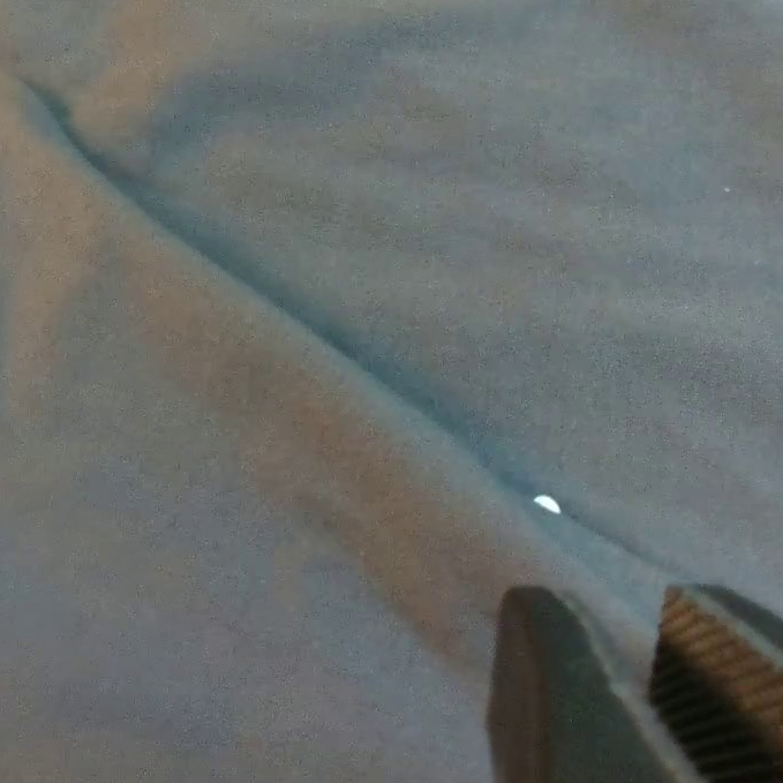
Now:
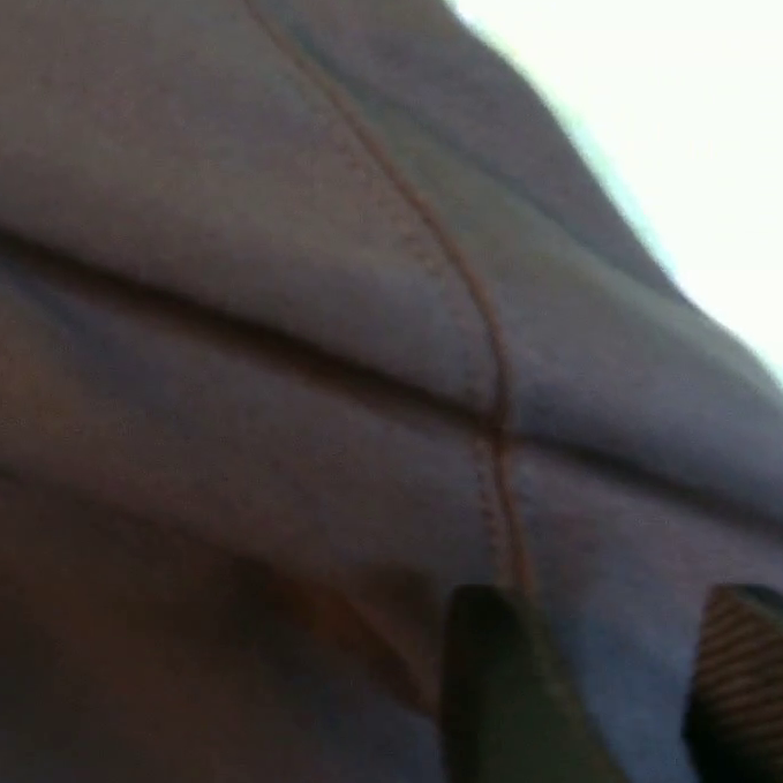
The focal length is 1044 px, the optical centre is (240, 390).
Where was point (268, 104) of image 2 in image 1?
out of view
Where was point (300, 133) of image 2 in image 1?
out of view
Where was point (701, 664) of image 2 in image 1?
on the gripper
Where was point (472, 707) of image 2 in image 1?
on the gripper
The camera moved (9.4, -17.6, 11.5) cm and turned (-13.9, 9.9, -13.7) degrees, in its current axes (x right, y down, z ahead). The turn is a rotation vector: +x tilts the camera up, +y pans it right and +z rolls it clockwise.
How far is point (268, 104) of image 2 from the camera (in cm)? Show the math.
Match in image 1: out of view, so can't triangulate
Depth by eye ≈ 12.6 cm
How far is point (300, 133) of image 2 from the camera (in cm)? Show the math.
Match in image 1: out of view, so can't triangulate
Depth by eye ≈ 12.6 cm
